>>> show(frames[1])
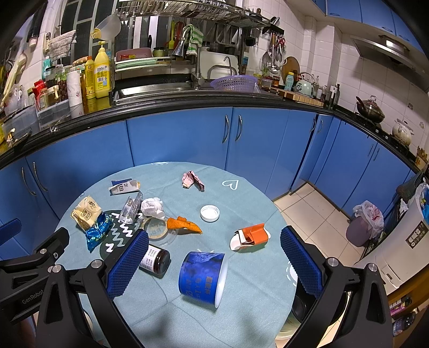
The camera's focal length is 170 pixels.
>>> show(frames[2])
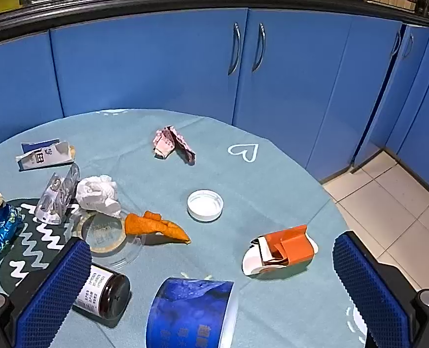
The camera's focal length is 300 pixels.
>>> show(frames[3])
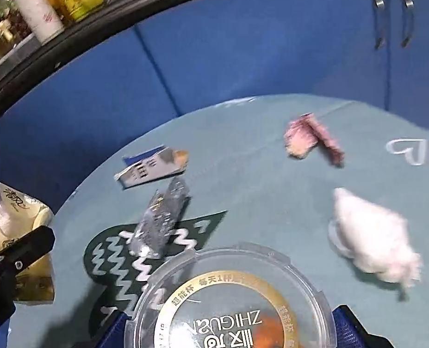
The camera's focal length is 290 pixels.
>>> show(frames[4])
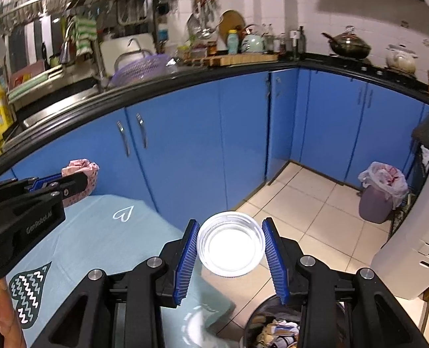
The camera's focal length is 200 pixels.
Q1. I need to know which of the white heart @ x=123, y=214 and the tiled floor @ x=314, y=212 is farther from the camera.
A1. Of the white heart @ x=123, y=214 and the tiled floor @ x=314, y=212, the camera is farther from the tiled floor.

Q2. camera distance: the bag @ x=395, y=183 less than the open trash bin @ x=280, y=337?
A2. no

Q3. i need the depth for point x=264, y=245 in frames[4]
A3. The distance between the lens and point x=264, y=245 in frames[4] is 4.3 inches.

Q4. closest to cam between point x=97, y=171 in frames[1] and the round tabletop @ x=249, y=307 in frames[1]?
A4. Checking point x=97, y=171 in frames[1] against the round tabletop @ x=249, y=307 in frames[1], the one with less depth is the round tabletop @ x=249, y=307 in frames[1].

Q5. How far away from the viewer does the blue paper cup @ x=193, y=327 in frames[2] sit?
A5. Relative to the camera, the blue paper cup @ x=193, y=327 in frames[2] sits at a depth of 7.1 inches.

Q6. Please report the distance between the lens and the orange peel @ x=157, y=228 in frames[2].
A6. The depth of the orange peel @ x=157, y=228 in frames[2] is 11.7 inches.

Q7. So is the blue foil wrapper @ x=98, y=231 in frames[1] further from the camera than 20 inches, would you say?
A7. no

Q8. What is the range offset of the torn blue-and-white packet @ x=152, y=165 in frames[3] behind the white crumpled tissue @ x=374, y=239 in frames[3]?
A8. Compared with the white crumpled tissue @ x=374, y=239 in frames[3], the torn blue-and-white packet @ x=152, y=165 in frames[3] is farther from the lens by 6.1 inches.

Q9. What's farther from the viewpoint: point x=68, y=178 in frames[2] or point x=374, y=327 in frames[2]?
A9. Of point x=68, y=178 in frames[2] and point x=374, y=327 in frames[2], the one farther from the camera is point x=68, y=178 in frames[2].

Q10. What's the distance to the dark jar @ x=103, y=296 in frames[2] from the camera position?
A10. The depth of the dark jar @ x=103, y=296 in frames[2] is 8.6 inches.

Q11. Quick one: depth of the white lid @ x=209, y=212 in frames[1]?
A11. The camera is separated from the white lid @ x=209, y=212 in frames[1] by 13.8 inches.

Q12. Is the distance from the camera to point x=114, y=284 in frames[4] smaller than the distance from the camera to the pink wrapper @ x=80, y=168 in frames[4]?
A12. yes

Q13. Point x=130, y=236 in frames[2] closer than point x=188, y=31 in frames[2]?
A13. yes

